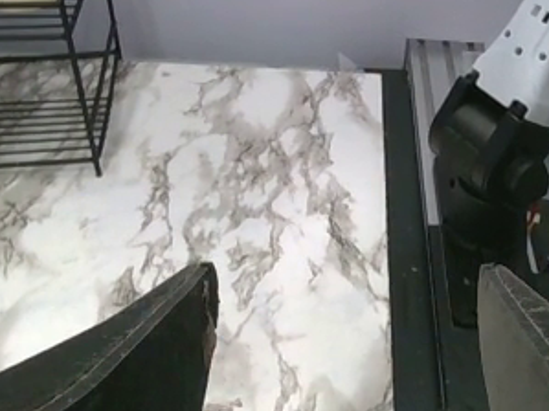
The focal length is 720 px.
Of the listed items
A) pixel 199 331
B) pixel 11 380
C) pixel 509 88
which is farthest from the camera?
pixel 509 88

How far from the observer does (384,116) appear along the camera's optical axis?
2.427ft

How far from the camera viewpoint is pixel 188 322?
0.424 feet

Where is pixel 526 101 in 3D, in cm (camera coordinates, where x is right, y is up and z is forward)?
(17.4, 7.2, 48.1)

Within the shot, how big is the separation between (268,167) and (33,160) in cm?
21.5

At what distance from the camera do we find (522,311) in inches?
4.36

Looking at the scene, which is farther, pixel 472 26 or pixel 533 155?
pixel 472 26

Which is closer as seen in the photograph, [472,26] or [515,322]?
[515,322]

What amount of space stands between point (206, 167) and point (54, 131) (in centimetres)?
15.7

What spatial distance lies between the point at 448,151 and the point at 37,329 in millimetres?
331

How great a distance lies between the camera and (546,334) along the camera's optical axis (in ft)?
0.327

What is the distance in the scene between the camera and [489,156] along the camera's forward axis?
1.632 ft

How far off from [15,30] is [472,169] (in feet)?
1.791

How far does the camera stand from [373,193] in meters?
0.655

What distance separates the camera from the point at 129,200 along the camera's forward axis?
2.148ft

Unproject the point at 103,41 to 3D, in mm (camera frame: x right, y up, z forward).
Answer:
(-190, 186, 839)

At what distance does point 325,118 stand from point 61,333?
0.332 m

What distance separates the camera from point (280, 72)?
31.45 inches

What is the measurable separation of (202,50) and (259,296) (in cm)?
38.8

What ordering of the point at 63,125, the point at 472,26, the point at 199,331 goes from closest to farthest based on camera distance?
the point at 199,331, the point at 63,125, the point at 472,26

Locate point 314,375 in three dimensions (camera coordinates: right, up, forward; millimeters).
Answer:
(30, -122, 520)

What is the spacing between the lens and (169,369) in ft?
0.387

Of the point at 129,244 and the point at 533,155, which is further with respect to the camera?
the point at 129,244
